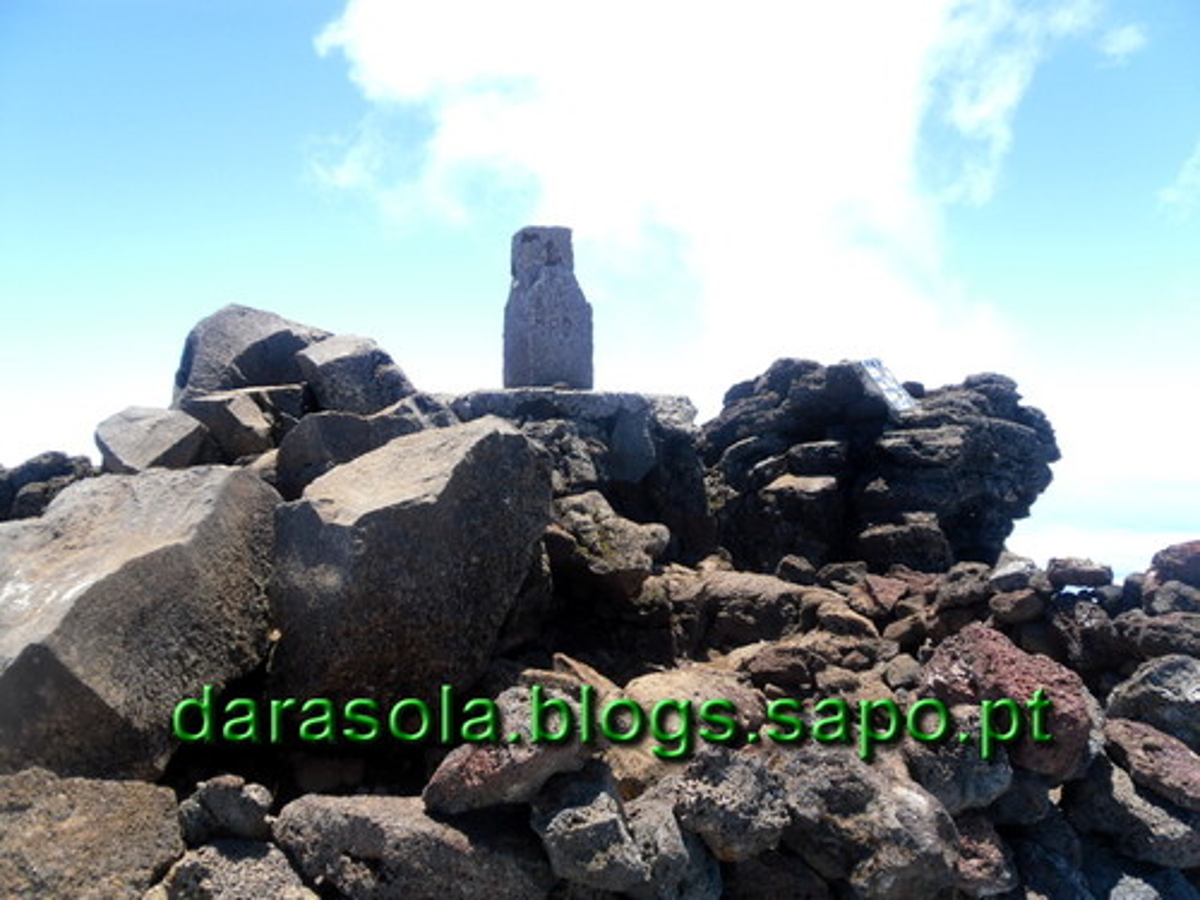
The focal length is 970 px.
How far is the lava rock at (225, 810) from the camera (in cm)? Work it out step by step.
Opposite edges: (178, 810), (271, 810)
Real span ≈ 22.9 cm
Span in the image = 271 − 178 = 93 px
Distance from the camera = focal length × real span / span in the image = 970 × 22.9 / 93 = 238.8 cm
